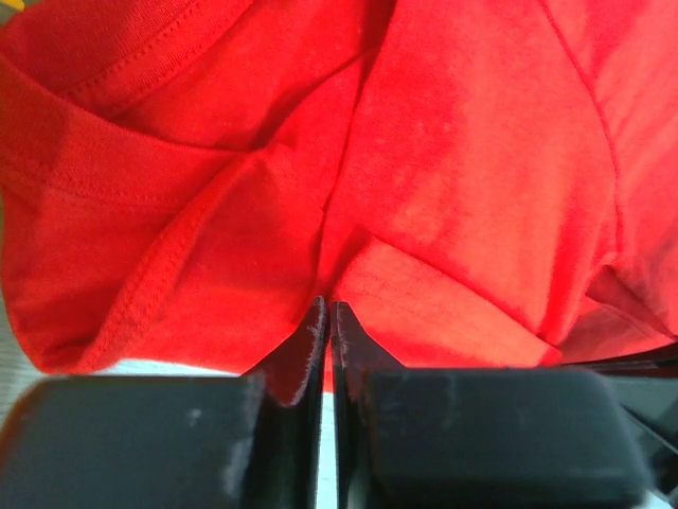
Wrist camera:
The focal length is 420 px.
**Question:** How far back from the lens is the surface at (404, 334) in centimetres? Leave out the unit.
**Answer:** 17.9

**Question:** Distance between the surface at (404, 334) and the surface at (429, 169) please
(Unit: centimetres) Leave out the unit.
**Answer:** 7.0

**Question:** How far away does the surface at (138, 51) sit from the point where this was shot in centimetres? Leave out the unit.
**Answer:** 11.1

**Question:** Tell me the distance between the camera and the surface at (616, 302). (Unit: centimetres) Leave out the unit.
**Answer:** 25.9

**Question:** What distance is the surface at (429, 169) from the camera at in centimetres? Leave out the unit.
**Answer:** 15.8

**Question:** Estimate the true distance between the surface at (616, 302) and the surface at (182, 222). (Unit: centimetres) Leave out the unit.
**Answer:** 26.2

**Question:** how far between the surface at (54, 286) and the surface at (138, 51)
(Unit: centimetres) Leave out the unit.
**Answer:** 6.9

